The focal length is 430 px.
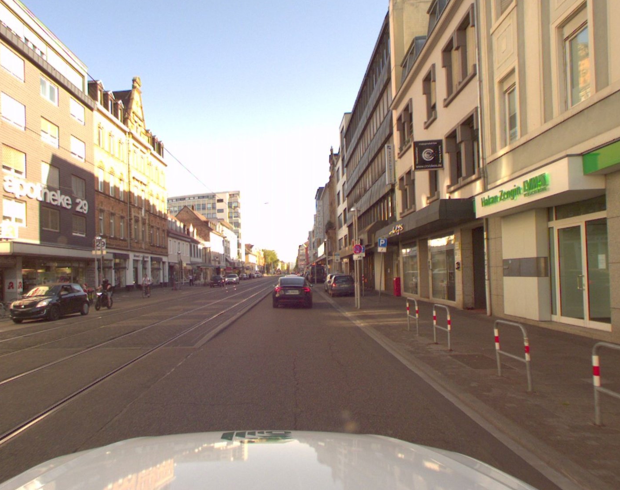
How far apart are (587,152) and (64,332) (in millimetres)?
13271

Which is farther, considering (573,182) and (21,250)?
(21,250)

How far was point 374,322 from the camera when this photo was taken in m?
13.8

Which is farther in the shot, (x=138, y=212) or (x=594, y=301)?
(x=138, y=212)

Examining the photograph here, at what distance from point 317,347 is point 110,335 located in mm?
5675

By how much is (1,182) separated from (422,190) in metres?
23.1

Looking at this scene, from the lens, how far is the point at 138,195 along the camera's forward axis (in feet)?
147

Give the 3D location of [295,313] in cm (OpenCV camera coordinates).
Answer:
(-72, 276, 1727)

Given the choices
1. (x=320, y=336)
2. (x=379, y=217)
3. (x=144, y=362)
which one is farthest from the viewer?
(x=379, y=217)

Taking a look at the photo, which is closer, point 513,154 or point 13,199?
point 513,154

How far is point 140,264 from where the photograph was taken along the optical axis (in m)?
44.5

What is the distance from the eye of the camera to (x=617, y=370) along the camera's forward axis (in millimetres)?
6940

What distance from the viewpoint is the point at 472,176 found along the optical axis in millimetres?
15467

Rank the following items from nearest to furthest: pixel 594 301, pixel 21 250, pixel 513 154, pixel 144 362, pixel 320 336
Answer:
pixel 144 362, pixel 320 336, pixel 594 301, pixel 513 154, pixel 21 250

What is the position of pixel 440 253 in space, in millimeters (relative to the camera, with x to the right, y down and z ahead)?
(5696, 436, 20415)

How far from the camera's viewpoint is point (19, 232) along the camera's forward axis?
24391mm

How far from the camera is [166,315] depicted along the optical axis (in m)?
15.9

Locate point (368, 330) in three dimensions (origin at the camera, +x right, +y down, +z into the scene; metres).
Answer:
(1.55, 2.39, 12.32)

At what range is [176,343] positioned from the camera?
9.23 meters

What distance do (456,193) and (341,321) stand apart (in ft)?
22.9

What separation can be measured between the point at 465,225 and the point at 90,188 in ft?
97.8

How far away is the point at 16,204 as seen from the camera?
24414mm

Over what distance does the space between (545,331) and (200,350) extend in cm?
807
